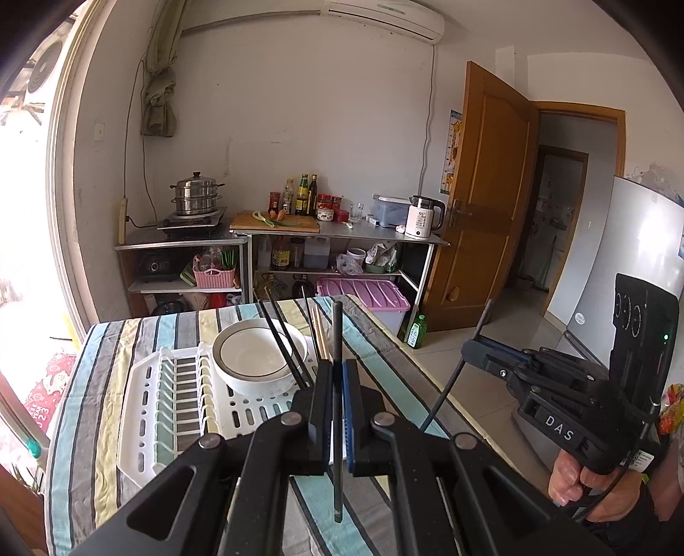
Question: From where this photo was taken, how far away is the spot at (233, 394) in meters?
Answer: 0.38

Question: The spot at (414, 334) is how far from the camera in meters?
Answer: 1.64

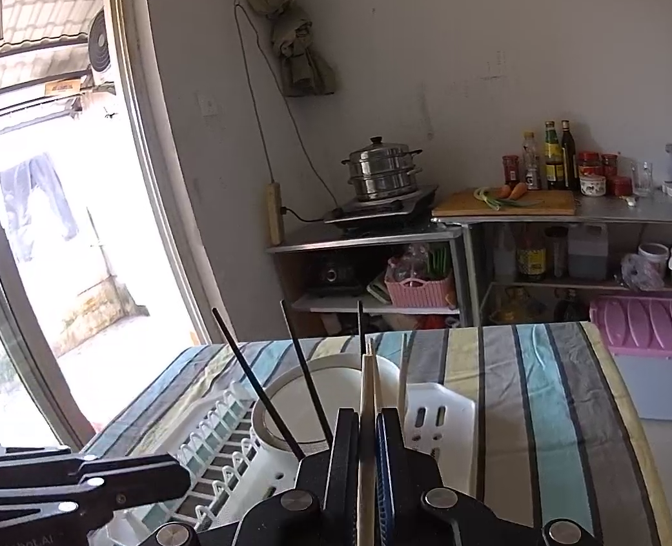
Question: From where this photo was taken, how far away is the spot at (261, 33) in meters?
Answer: 1.29

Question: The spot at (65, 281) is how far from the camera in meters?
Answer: 2.34

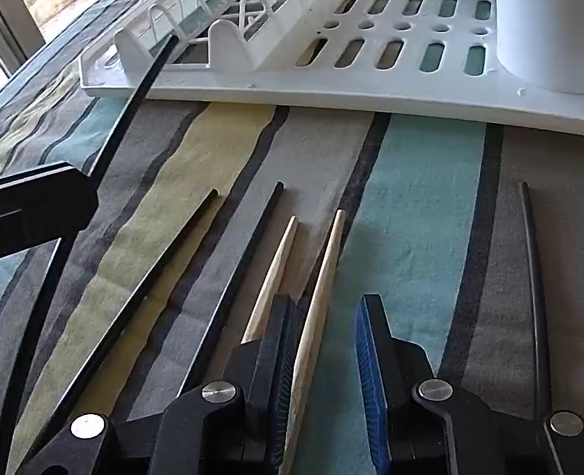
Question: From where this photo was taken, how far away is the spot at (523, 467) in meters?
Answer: 0.06

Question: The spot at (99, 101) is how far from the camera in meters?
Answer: 0.24

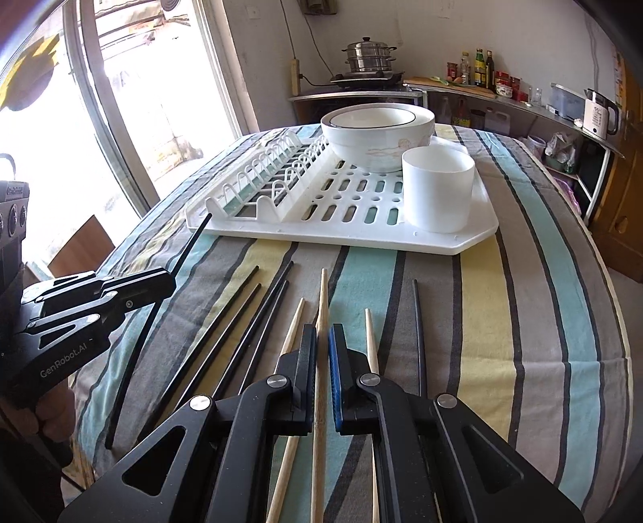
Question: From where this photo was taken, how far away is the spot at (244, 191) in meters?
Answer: 0.29

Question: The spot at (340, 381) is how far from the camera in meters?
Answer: 0.08

